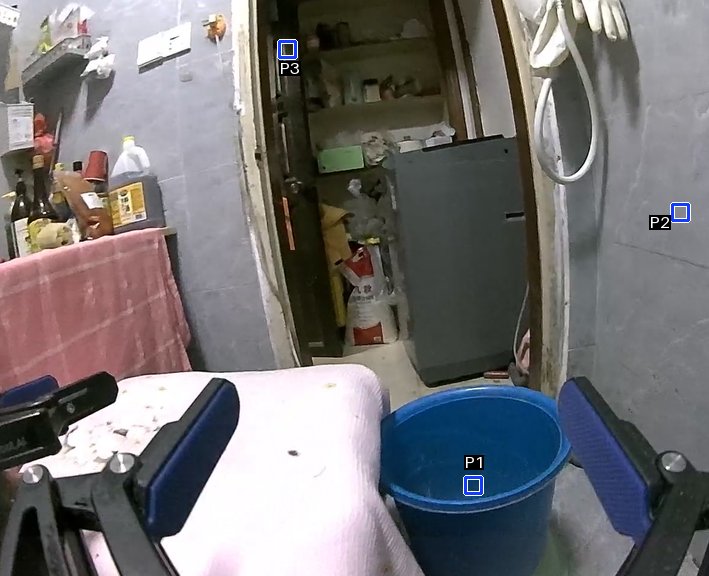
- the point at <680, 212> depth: 468 mm
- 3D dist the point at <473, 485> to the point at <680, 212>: 622 mm
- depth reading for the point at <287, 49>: 1483 mm
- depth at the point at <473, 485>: 568 mm
